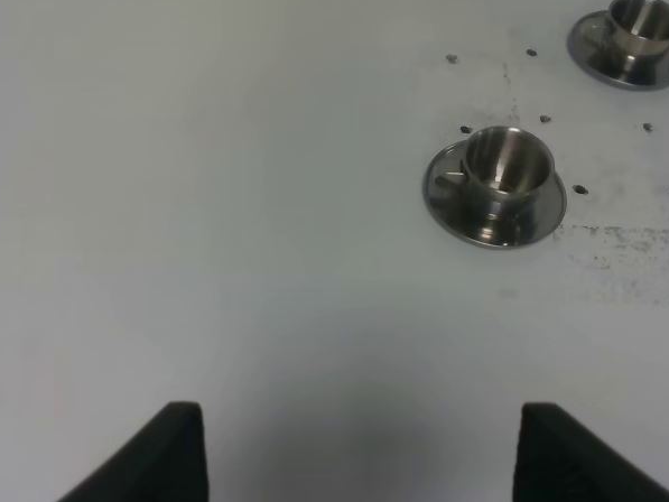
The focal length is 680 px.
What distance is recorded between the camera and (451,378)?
383 mm

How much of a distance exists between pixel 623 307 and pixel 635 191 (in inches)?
3.80

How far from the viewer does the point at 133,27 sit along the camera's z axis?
1.785 ft

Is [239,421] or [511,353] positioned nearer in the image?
[239,421]

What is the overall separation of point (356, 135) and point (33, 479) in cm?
29.5

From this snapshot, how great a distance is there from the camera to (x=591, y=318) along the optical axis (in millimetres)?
407

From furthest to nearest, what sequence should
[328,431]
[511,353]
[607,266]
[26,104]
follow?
[26,104] > [607,266] > [511,353] > [328,431]

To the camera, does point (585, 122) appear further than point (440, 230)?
Yes

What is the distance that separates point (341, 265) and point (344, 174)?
75mm

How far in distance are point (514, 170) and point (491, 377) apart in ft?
0.455

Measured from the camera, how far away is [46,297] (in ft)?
1.330

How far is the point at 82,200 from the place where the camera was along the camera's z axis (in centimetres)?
44.6

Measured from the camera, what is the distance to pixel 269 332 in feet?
1.301

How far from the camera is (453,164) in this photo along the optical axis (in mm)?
454

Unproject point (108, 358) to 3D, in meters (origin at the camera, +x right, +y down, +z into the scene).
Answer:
(-0.127, 0.060, 0.385)

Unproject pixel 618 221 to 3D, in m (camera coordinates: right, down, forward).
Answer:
(0.187, -0.020, 0.450)

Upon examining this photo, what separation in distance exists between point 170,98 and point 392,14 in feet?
0.648

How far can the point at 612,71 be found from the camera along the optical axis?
52.4 cm

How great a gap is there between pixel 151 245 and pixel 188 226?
26 millimetres

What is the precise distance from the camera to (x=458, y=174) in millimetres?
434

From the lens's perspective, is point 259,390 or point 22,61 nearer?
point 259,390

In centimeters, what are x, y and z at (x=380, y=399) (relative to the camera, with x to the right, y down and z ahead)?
(2.5, 8.2, 37.5)

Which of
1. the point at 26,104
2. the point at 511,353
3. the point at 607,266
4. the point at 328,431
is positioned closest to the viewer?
the point at 328,431
